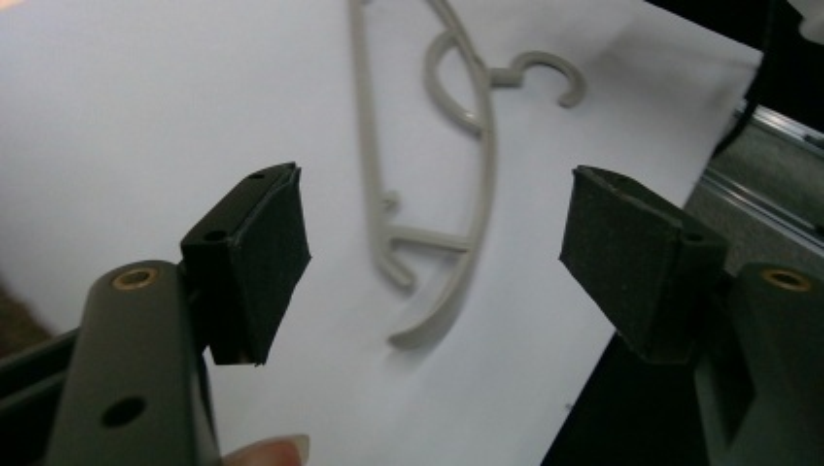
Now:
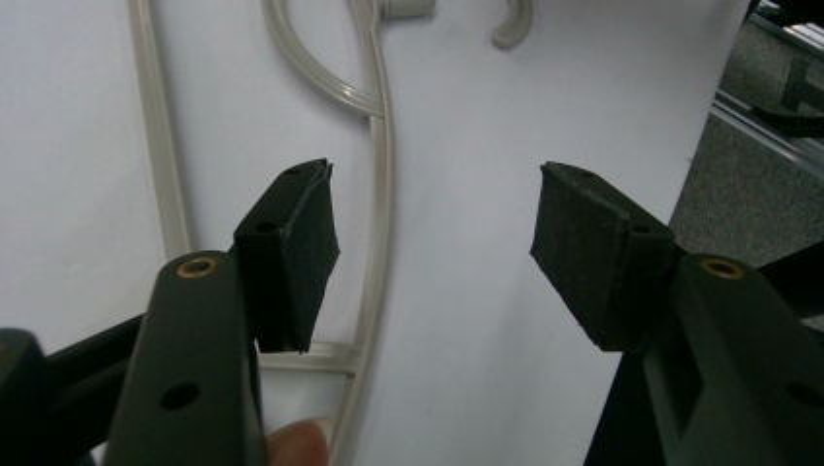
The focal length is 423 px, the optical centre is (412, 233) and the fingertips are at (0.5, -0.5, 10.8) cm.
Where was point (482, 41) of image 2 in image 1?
[551, 101]
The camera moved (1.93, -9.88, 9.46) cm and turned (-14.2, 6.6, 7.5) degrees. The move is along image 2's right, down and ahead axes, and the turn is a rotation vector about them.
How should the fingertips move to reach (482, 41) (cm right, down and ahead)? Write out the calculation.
Same point in image 1: (551, 101)
Lens distortion: small
Without the rotation = (551, 101) rotated by (14.2, -6.6, -7.5) degrees = (485, -36)
Parallax in y = -36 - 41 = -77 px
Pixels from centre = -36 - 233 = -269 px
Depth = (focal length × move down - pixels from centre × move ahead) / parallax = (423 × (-9.88) - (-269) × 9.46) / (-77) = (-4179.24 - (-2544.74)) / (-77) = -1634.5 / (-77) = 21.2 cm
Right of the camera = (x - centre x) × depth / focal length = (482 - 412) × 21.2 / 423 = 3.5 cm
Down from the camera = (y - centre y) × depth / focal length = (41 - 233) × 21.2 / 423 = -9.6 cm
From the fingertips = (right, down, depth) - fingertips = (3.5, -9.6, 21.2) - (0.5, -0.5, 10.8) = (3.0, -9.1, 10.4) cm
Between the fingers? no
